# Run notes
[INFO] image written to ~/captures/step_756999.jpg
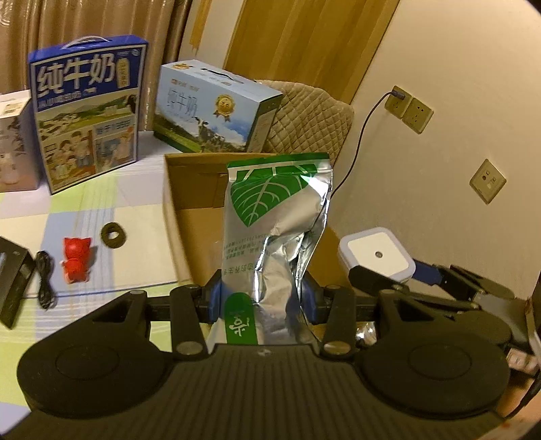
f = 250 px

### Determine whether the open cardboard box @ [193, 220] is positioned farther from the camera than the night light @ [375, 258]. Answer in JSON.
{"value": true}

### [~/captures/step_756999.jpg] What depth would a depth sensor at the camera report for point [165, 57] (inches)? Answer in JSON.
{"value_in": 43.1}

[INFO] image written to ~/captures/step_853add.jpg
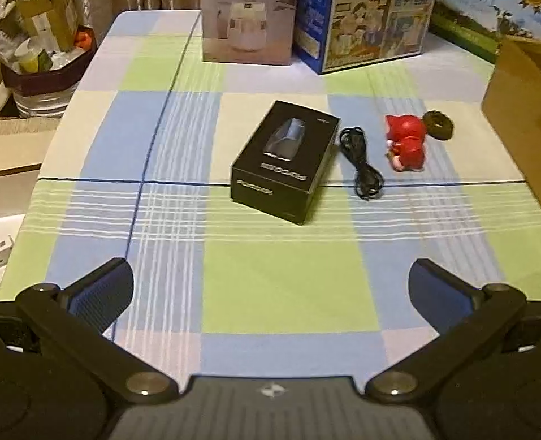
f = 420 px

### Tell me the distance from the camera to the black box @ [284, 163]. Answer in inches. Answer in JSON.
{"value_in": 15.8}

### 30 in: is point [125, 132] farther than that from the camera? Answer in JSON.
{"value": false}

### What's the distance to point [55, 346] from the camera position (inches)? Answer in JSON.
{"value_in": 2.9}

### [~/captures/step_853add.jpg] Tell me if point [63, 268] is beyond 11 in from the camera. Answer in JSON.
{"value": true}

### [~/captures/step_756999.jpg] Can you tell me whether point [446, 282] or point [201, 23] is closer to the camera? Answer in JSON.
{"value": "point [446, 282]"}

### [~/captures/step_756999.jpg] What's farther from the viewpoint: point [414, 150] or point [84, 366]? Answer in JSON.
{"value": "point [414, 150]"}

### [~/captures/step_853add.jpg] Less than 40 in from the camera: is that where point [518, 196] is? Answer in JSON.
{"value": true}

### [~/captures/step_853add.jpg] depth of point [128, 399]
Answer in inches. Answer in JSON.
{"value_in": 2.4}

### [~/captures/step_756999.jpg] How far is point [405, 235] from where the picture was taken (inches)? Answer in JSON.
{"value_in": 28.0}

